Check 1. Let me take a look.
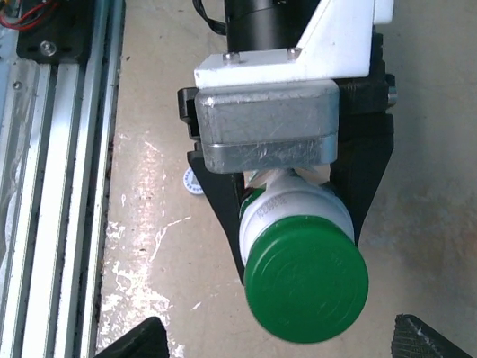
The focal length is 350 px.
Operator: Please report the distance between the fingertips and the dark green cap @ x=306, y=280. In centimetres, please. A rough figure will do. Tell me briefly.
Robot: About 2 centimetres straight-line.
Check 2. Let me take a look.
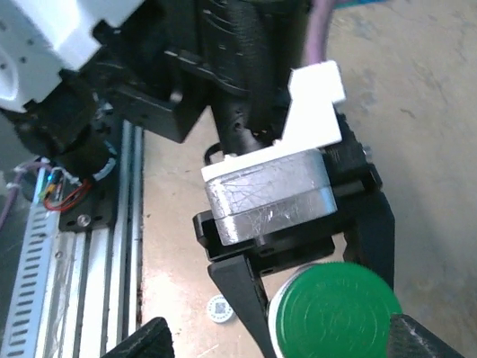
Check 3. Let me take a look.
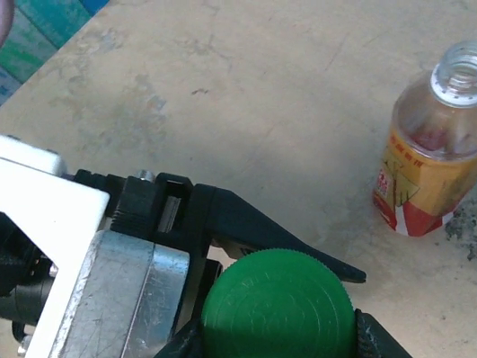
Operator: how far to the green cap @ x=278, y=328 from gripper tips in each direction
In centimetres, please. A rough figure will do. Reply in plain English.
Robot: Approximately 0 centimetres to the left, 1 centimetre up and 1 centimetre back.
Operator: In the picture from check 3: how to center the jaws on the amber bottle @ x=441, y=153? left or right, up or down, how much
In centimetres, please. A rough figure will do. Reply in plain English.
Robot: Needs 9 centimetres to the right and 1 centimetre up to point at the amber bottle @ x=441, y=153.
